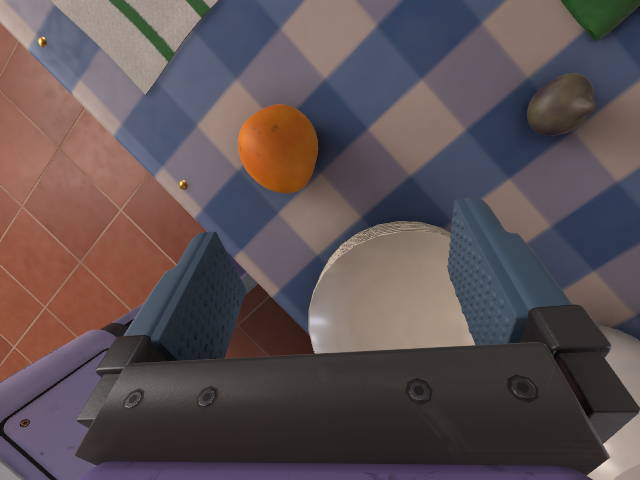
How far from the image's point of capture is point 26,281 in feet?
4.427

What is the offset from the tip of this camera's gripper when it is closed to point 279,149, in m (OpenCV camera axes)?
(-0.037, -0.073, 0.096)

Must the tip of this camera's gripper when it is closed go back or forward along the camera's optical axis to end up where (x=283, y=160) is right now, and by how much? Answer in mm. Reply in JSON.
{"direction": "forward", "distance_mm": 99}

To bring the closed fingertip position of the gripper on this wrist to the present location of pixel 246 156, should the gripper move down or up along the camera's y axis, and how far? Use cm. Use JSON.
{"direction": "up", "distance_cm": 7.0}

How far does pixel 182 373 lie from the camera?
0.069 metres

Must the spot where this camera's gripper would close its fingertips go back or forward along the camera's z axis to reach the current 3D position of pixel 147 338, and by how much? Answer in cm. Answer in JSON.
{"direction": "back", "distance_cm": 4.4}

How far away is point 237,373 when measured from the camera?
0.219 ft

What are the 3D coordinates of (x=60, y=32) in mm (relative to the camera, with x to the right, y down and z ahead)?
(-255, -204, 296)

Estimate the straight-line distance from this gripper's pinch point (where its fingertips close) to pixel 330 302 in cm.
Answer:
14.2

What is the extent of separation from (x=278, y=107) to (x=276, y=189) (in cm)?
6.5

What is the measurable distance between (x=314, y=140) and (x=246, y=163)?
6.0cm

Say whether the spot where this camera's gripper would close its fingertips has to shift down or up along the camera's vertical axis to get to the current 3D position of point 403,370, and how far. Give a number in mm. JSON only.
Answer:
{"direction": "down", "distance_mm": 21}

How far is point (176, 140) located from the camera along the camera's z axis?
12.00 inches

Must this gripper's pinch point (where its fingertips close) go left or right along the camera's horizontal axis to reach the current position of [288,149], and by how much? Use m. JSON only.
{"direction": "left", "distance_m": 0.031}

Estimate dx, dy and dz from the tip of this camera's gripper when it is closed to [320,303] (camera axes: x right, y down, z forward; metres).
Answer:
(-0.006, 0.051, 0.132)

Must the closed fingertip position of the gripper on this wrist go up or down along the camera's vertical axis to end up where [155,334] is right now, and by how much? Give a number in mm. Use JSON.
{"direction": "down", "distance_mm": 23}

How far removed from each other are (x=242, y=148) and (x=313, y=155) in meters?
0.057

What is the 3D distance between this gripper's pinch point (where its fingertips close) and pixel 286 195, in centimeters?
18.1

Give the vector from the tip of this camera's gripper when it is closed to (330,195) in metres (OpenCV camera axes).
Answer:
(0.004, -0.048, 0.163)

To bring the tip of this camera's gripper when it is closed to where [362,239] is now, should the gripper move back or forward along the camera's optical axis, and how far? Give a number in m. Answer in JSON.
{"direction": "forward", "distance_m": 0.122}
